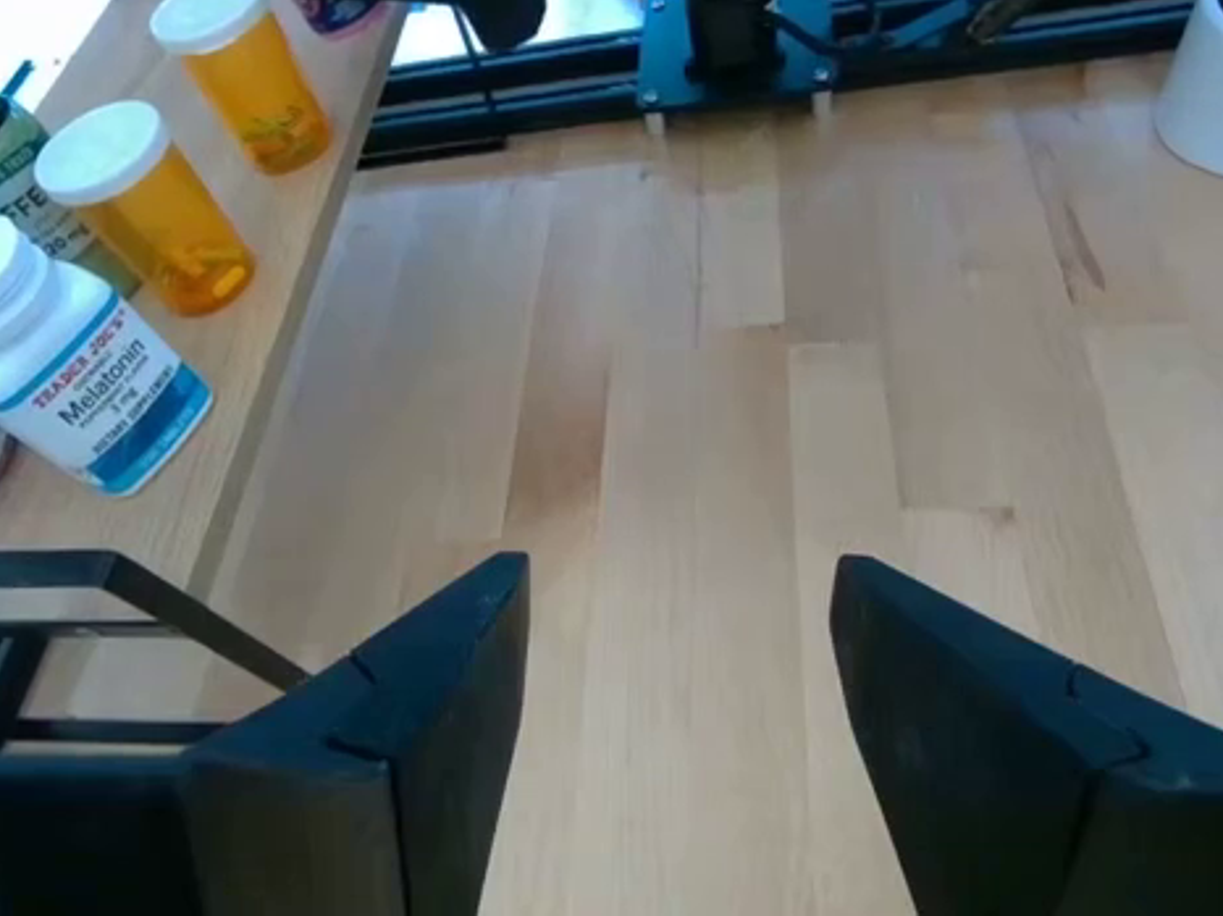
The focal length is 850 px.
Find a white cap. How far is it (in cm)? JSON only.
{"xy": [103, 153], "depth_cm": 27.5}
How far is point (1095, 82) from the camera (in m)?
0.497
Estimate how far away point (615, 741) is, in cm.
34.9
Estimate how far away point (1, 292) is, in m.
0.222
